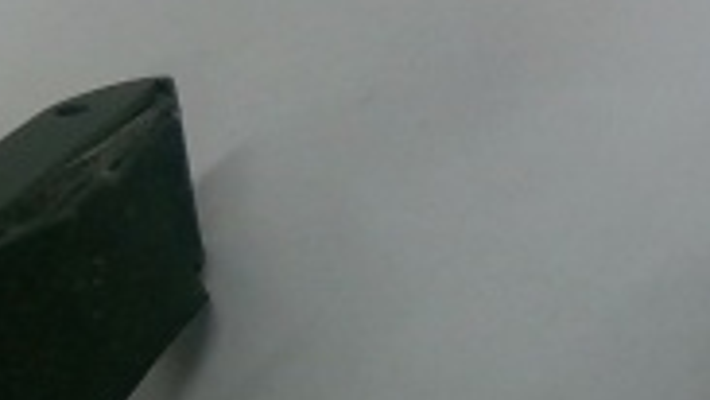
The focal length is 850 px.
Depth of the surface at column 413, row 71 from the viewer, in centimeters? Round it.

Approx. 10 cm.

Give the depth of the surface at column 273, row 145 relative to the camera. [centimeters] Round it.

Approx. 10 cm.

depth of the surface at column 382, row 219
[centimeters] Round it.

Approx. 9 cm.

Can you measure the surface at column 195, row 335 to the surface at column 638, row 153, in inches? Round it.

Approx. 2 in.

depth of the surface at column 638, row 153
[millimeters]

Approx. 89 mm.

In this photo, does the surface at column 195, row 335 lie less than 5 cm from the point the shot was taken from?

No.

